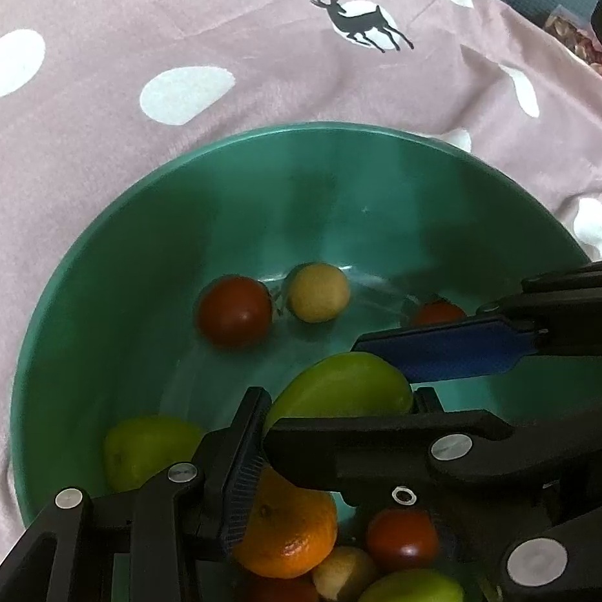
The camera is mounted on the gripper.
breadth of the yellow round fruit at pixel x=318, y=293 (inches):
1.1
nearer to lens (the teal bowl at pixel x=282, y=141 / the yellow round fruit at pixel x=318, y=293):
teal bowl
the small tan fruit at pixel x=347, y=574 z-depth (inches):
4.7
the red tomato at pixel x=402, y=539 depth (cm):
12.6
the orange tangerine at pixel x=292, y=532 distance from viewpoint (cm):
11.2
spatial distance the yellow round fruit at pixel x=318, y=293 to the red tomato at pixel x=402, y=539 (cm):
10.5
